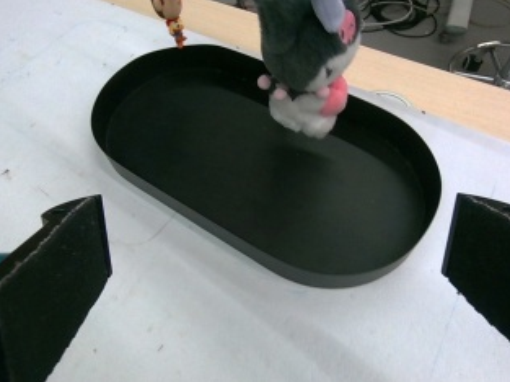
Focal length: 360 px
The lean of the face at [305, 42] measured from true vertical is 22 deg.
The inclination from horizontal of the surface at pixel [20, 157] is 0 deg.
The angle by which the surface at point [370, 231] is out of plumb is 89 deg.
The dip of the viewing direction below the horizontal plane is 58 deg.
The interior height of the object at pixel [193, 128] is 3 centimeters.
